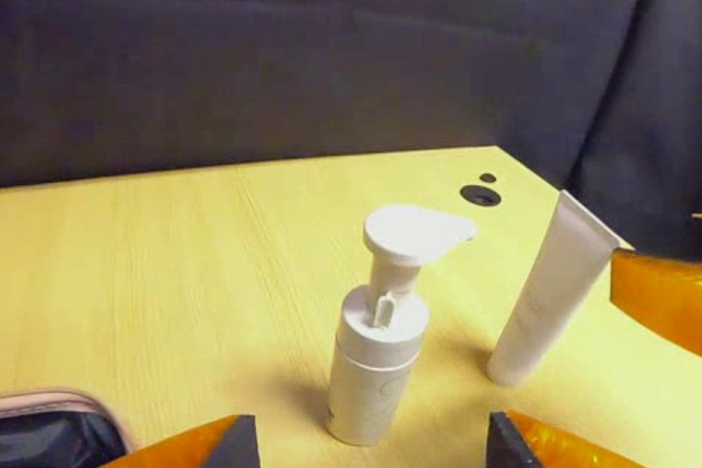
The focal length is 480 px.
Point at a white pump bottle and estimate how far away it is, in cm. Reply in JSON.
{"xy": [412, 233], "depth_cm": 22.2}
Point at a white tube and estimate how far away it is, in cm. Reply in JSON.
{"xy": [576, 247], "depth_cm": 28.1}
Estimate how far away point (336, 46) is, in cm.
49.5
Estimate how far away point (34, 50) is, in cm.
34.2
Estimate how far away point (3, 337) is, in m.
0.292
